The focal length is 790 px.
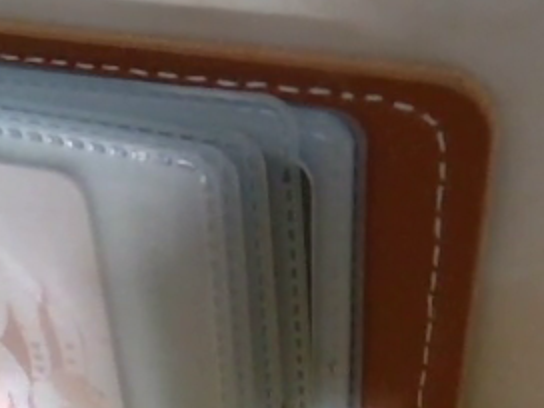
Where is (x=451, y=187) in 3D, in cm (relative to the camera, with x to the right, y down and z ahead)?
(1.5, -0.1, 6.8)

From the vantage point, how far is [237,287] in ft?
0.237

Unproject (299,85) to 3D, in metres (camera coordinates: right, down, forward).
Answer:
(0.002, -0.010, 0.070)

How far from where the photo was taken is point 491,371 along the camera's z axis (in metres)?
0.081

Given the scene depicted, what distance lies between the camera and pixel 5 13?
0.268ft

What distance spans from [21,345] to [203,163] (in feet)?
0.113

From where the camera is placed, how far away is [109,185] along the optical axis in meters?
0.070

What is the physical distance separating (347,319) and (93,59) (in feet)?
0.117

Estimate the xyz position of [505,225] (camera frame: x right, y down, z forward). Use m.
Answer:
(0.021, 0.002, 0.072)

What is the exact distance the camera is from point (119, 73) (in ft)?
0.253

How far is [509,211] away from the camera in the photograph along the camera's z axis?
71 mm

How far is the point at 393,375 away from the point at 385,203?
0.020 m

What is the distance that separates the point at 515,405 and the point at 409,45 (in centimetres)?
4.0

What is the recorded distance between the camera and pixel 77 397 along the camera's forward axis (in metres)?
0.086

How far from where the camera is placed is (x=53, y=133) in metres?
0.070

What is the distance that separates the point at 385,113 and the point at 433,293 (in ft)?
0.059

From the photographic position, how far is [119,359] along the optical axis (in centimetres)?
8.1
